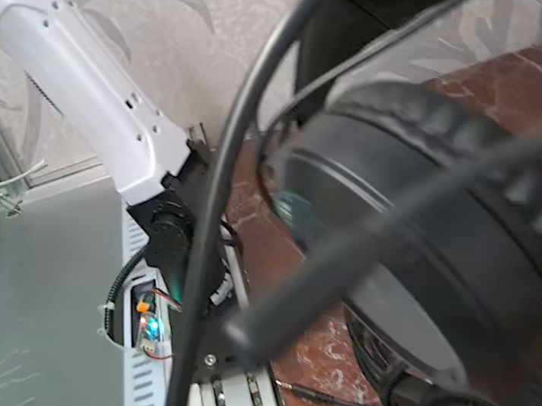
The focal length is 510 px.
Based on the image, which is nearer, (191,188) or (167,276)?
(191,188)

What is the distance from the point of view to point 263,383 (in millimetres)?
455

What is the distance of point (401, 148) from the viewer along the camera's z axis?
148 millimetres

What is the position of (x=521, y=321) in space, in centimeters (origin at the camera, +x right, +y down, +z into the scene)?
(5.9, 2.6, 14.6)

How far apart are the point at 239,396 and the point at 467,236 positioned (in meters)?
0.35

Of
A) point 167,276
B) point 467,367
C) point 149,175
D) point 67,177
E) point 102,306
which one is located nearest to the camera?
point 467,367

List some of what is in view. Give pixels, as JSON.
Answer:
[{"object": "thin black cable", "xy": [215, 190]}]

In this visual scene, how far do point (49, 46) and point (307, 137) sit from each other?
0.28 meters

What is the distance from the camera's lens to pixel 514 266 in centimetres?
14.1

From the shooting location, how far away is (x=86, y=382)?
476 mm

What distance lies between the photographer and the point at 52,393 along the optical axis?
0.47 metres

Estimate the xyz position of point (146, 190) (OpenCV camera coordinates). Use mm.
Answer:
(-109, -10, 427)

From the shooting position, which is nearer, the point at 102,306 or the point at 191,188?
the point at 191,188

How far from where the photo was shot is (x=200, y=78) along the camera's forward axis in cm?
75.3

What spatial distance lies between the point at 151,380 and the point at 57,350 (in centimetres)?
11.7

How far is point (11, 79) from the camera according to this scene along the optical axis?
670 mm

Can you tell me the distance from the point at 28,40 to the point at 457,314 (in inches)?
13.53

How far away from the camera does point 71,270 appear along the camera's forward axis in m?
0.59
